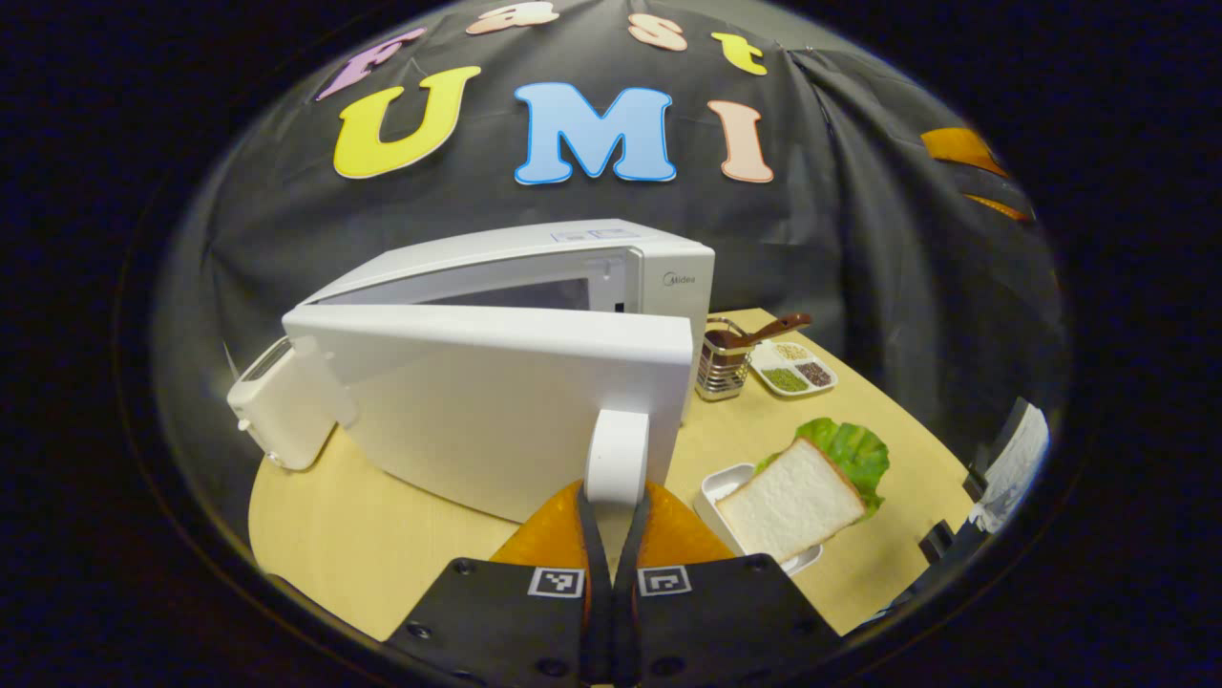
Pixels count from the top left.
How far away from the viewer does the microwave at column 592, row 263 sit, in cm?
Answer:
27 cm
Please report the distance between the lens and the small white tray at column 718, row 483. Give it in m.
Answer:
0.30 m
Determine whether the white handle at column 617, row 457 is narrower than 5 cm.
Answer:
Yes
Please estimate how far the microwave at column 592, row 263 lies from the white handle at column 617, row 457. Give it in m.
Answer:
0.21 m
